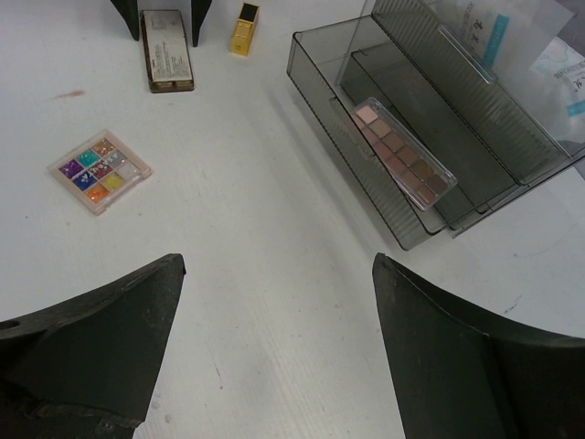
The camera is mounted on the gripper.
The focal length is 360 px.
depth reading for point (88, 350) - 0.082 m
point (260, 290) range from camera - 0.352 m
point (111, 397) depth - 0.093 m
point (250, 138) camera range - 0.421 m
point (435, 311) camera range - 0.088 m
